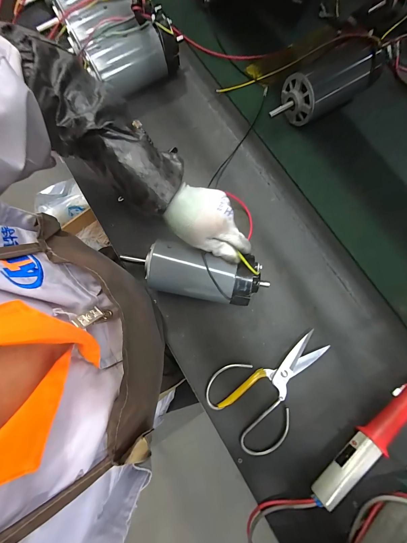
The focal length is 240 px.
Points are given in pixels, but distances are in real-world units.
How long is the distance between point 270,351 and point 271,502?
20.6cm

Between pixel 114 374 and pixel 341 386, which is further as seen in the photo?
pixel 341 386

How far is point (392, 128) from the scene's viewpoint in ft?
1.517

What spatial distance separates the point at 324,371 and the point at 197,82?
58.9 cm

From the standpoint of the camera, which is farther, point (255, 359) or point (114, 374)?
point (255, 359)

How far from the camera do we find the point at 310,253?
0.406m

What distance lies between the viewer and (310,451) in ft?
1.143

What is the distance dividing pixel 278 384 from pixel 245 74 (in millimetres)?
598

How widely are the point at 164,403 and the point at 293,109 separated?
591 millimetres

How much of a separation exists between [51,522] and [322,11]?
86.8 cm

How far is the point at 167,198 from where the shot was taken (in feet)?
0.952

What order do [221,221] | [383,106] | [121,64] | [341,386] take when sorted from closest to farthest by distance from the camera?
[221,221]
[341,386]
[121,64]
[383,106]

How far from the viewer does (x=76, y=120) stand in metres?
0.255

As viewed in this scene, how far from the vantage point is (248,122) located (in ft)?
1.483

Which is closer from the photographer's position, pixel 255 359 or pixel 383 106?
pixel 255 359

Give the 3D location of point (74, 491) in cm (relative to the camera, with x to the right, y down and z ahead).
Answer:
(-8.7, 14.8, 15.9)

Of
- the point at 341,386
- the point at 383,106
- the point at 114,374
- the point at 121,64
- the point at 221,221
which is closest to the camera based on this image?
the point at 114,374

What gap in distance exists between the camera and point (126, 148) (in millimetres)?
275

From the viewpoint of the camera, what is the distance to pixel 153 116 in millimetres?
467

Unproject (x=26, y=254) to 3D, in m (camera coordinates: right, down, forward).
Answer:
(-0.142, -0.013, 0.190)

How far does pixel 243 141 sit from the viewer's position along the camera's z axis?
45.0 cm

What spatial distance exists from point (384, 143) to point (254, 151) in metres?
0.256

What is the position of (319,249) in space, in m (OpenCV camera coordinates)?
(0.201, -0.038, 0.407)
